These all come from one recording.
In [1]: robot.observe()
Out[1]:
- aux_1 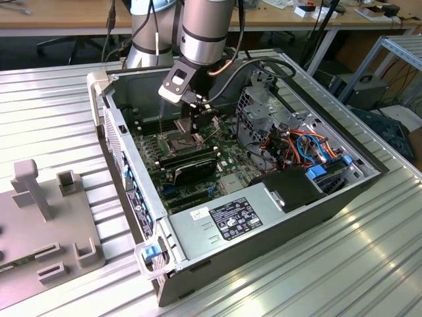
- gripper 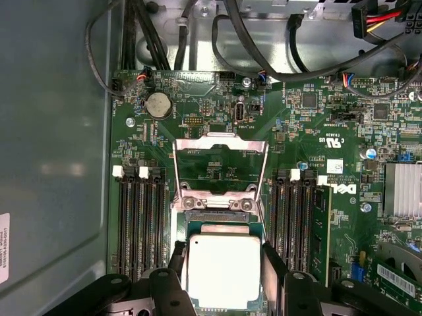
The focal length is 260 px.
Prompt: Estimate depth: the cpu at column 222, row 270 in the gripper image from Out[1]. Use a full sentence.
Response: The distance between the camera and the cpu at column 222, row 270 in the gripper image from Out[1] comes out to 14.8 centimetres.

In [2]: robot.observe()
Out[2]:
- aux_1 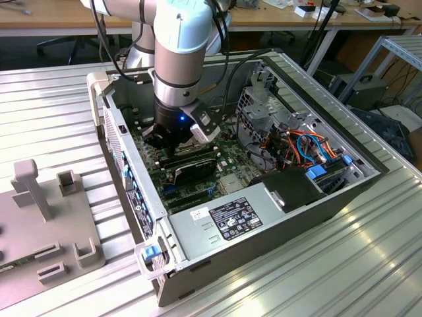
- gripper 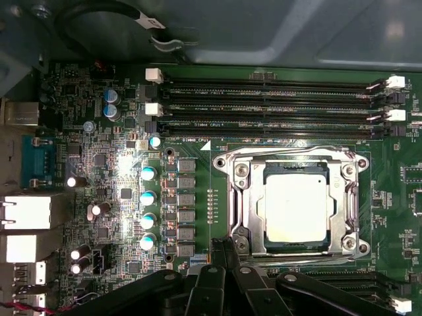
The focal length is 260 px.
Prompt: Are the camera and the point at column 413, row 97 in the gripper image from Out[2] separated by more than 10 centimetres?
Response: Yes.

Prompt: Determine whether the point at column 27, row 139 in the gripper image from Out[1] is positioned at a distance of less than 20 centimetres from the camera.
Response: Yes.

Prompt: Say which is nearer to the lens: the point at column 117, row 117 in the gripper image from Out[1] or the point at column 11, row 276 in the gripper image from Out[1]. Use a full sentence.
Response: The point at column 117, row 117 in the gripper image from Out[1] and the point at column 11, row 276 in the gripper image from Out[1] differ in depth, and the closer of them is the point at column 11, row 276 in the gripper image from Out[1].

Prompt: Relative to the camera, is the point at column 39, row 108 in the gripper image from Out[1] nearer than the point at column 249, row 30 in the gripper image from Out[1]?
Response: Yes.

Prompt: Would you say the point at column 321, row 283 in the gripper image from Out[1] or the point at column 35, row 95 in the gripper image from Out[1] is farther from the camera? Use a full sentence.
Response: As for the point at column 321, row 283 in the gripper image from Out[1] and the point at column 35, row 95 in the gripper image from Out[1], the farther away is the point at column 321, row 283 in the gripper image from Out[1].

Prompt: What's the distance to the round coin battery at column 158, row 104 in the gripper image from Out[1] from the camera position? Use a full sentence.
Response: Judging by eye, the round coin battery at column 158, row 104 in the gripper image from Out[1] is 21.1 centimetres from the camera.

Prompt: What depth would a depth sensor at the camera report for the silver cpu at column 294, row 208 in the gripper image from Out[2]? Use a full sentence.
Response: The z-distance from the camera to the silver cpu at column 294, row 208 in the gripper image from Out[2] is 16.4 centimetres.

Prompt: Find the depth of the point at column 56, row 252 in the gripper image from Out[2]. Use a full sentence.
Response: The distance between the camera and the point at column 56, row 252 in the gripper image from Out[2] comes out to 15.7 centimetres.

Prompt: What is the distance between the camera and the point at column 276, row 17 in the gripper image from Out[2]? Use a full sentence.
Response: Judging by eye, the point at column 276, row 17 in the gripper image from Out[2] is 12.7 centimetres from the camera.

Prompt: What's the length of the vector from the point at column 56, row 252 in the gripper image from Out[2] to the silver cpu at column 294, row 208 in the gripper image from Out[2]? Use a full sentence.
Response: A straight line from the point at column 56, row 252 in the gripper image from Out[2] to the silver cpu at column 294, row 208 in the gripper image from Out[2] would be 14.9 centimetres long.

